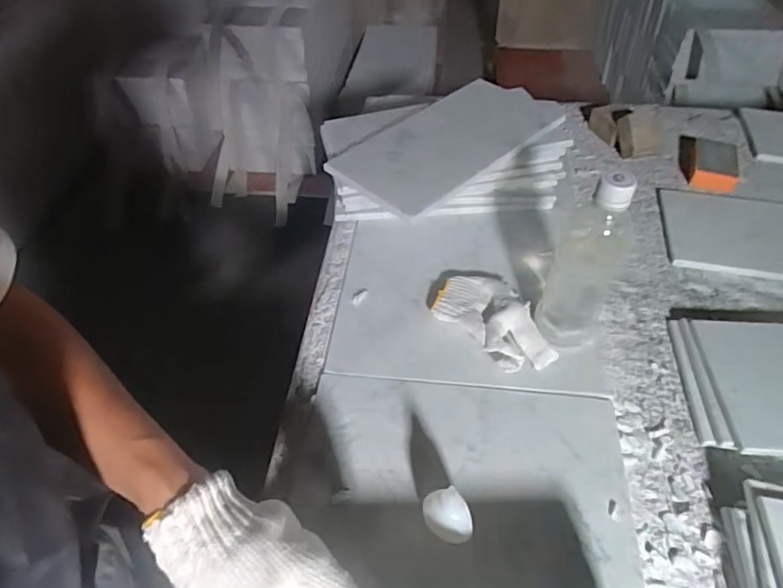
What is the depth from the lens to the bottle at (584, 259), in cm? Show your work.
Opposite edges: (623, 172), (554, 346)
Actual span across the line of sight: about 18.6 cm
Span in the image = sqrt((623 - 554)^2 + (346 - 172)^2) = 187 px
Focal length: about 520 px
Distance = focal length * actual span / span in the image = 520 * 18.6 / 187 = 51.7 cm
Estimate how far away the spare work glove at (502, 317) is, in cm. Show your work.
Opposite edges: (444, 279), (552, 363)
Actual span across the line of sight: about 15.3 cm
Span in the image = sqrt((552 - 444)^2 + (363 - 279)^2) = 137 px
Distance = focal length * actual span / span in the image = 520 * 15.3 / 137 = 58.1 cm
